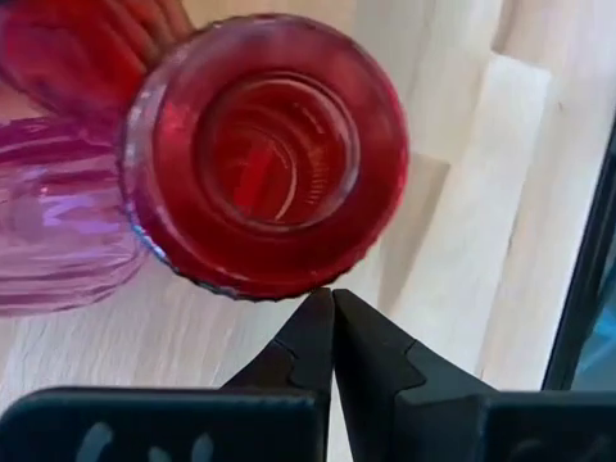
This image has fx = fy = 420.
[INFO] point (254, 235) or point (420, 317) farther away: Point (420, 317).
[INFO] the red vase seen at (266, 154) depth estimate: 0.097m.
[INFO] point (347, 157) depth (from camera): 0.098m.
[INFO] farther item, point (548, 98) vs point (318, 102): Point (548, 98).
